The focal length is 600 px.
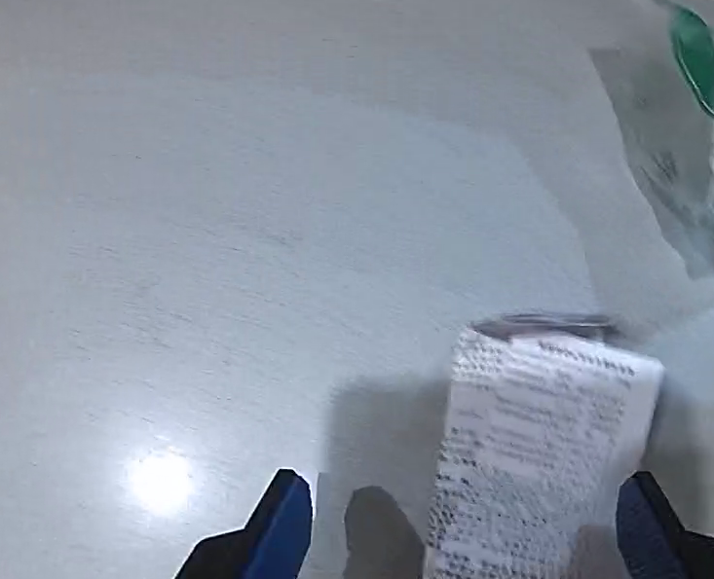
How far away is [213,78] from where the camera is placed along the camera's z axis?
199 mm

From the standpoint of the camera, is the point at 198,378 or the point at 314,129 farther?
the point at 314,129

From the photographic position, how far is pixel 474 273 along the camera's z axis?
15.7cm

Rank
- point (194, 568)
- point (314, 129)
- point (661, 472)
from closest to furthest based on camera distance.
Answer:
1. point (194, 568)
2. point (661, 472)
3. point (314, 129)

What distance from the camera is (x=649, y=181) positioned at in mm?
160

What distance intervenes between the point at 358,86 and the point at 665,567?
6.41 inches

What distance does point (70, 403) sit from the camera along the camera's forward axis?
16.0 centimetres

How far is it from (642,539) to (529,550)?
0.044 meters

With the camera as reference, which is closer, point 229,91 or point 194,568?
point 194,568

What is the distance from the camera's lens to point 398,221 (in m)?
0.166

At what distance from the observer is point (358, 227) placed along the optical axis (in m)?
0.167

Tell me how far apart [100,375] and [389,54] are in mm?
136

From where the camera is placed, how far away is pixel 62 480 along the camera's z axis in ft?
0.497

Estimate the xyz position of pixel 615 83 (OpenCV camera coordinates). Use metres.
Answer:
(0.082, -0.070, 0.176)

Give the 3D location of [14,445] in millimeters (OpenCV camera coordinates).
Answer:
(-107, 44, 158)

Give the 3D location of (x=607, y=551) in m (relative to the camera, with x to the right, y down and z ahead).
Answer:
(0.059, 0.063, 0.124)

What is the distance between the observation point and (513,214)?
6.38 inches

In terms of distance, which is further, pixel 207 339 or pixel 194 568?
pixel 207 339

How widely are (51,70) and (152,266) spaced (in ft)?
0.401

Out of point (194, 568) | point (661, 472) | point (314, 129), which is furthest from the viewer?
point (314, 129)

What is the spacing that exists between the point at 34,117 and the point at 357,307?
16.1cm

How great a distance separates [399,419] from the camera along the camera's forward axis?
145 mm

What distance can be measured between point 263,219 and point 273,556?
4.05 inches
